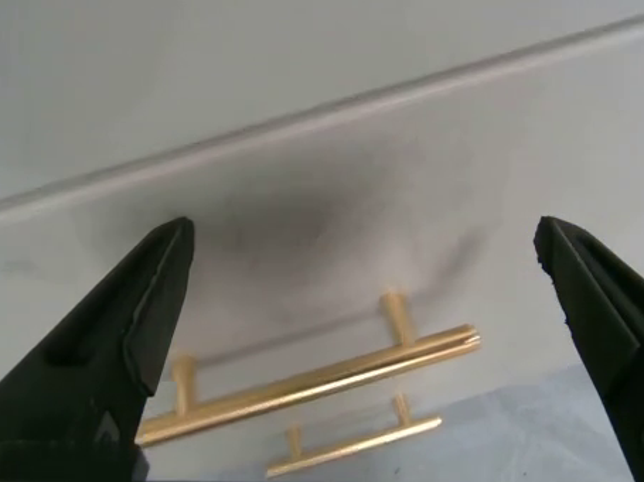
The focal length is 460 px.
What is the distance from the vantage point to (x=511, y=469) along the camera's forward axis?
510mm

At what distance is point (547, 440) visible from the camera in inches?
20.19

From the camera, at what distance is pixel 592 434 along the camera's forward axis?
0.506m

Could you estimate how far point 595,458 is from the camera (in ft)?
1.615

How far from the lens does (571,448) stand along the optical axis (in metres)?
0.504
